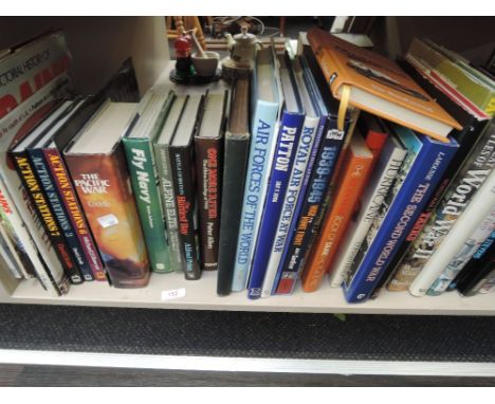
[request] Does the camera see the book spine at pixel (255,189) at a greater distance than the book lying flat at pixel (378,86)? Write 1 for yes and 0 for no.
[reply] 1
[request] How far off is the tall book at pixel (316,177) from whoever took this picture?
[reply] 57.8 cm
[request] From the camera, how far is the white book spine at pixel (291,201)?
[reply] 60.0 cm
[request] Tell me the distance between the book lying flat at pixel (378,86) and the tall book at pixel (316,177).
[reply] 14.6 cm
